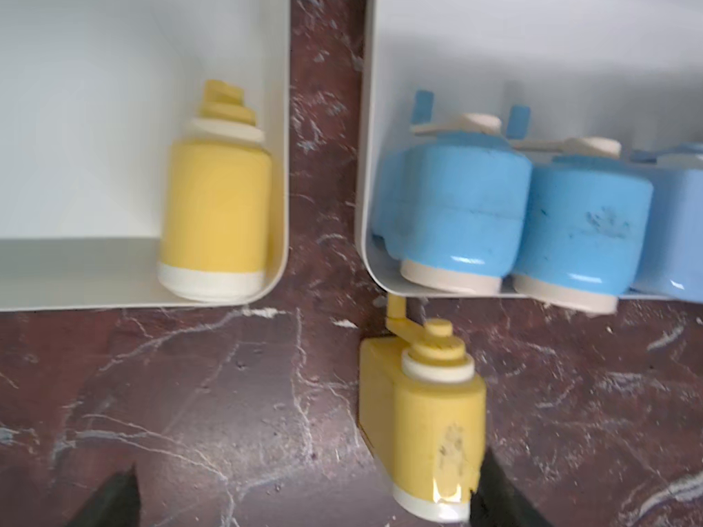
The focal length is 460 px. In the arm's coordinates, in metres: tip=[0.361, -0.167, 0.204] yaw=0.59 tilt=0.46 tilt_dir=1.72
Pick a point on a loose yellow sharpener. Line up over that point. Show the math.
Loose yellow sharpener: at (426, 423)
Spot straight below the gripper: (238, 299)
Error right in the picture: about 0.081 m
Error up in the picture: about -0.041 m
Picture right, in the arm's axes = (cos(yaw), sin(yaw)) = (cos(0.59), sin(0.59)) = (0.831, 0.556)
Picture up, in the arm's axes = (-sin(yaw), cos(yaw)) = (-0.556, 0.831)
Move = error right * picture right + error up * picture up = 0.081 * (0.831, 0.556) + (-0.041) * (-0.556, 0.831) = (0.090, 0.011) m
Goal = tip + move = (0.361, -0.167) + (0.090, 0.011) = (0.451, -0.156) m
Distance to move = sqrt(0.090^2 + 0.011^2) = 0.091 m
Lined up before the move (within 0.02 m)? 0.091 >= 0.02, so no
